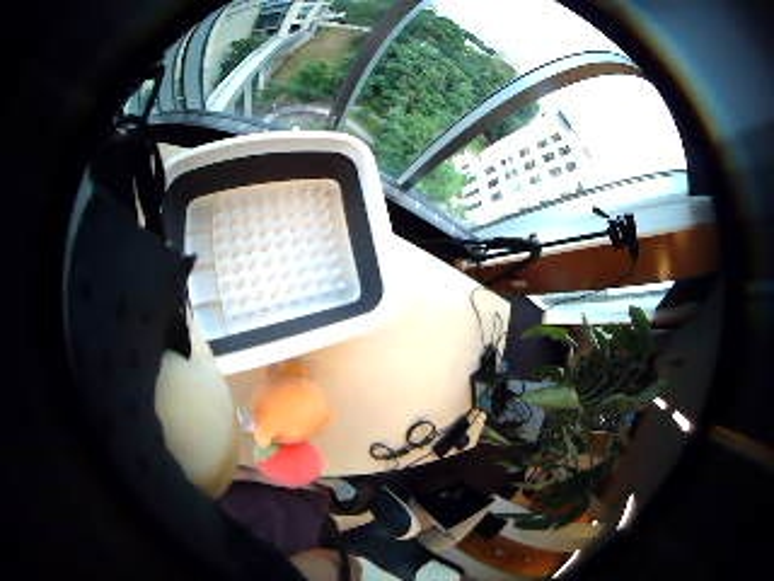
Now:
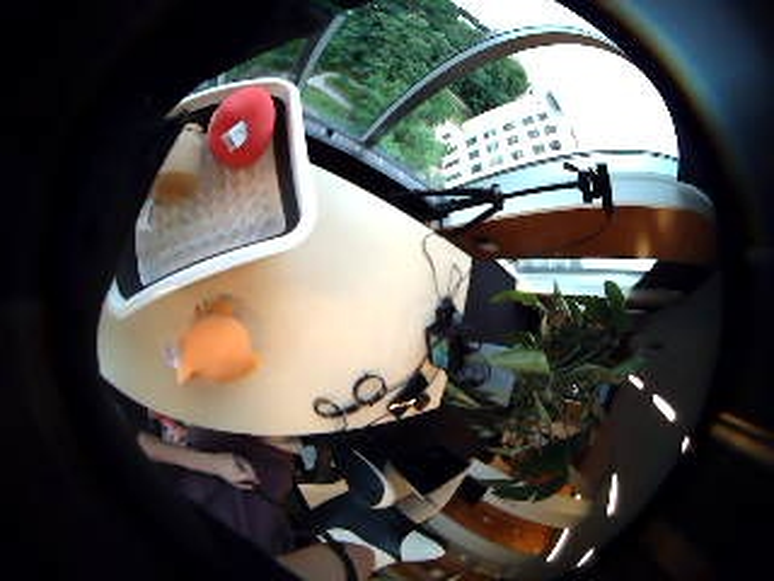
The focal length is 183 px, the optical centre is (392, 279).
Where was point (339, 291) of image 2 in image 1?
[401, 348]
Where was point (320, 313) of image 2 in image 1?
[384, 369]
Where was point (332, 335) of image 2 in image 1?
[393, 388]
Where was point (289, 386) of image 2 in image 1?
[350, 434]
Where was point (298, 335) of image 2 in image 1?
[364, 389]
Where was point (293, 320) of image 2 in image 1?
[360, 377]
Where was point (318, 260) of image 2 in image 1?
[383, 321]
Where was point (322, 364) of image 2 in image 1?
[383, 414]
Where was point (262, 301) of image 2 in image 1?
[332, 360]
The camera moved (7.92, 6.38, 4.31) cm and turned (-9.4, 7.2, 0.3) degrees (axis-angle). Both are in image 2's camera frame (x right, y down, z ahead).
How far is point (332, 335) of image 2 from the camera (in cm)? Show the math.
In image 1: (393, 388)
Lens distortion: too large to triangulate
Estimated depth ≈ 36.2 cm
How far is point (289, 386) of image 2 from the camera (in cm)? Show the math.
In image 1: (350, 434)
Lens distortion: too large to triangulate
Estimated depth ≈ 30.4 cm
